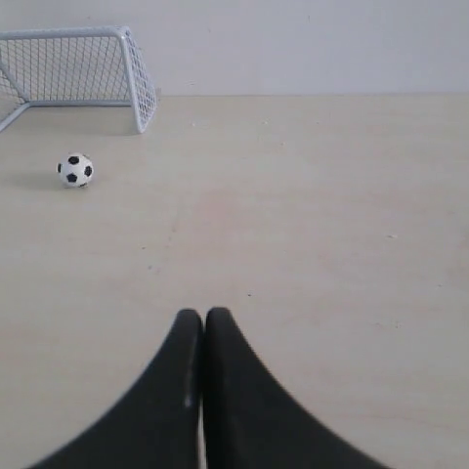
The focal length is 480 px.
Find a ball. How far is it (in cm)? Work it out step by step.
Position in the image: (75, 171)
Endpoints: (64, 158), (87, 184)
Apparent span = sqrt((87 - 64)^2 + (184 - 158)^2) = 35 px
True span ≈ 3.4 cm
Depth = focal length * true span / apparent span = 480 * 3.4 / 35 = 46.6 cm
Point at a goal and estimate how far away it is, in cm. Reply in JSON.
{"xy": [21, 70], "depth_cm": 67.5}
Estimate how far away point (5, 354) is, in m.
0.336
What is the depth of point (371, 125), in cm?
57.6
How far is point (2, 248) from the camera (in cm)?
43.3
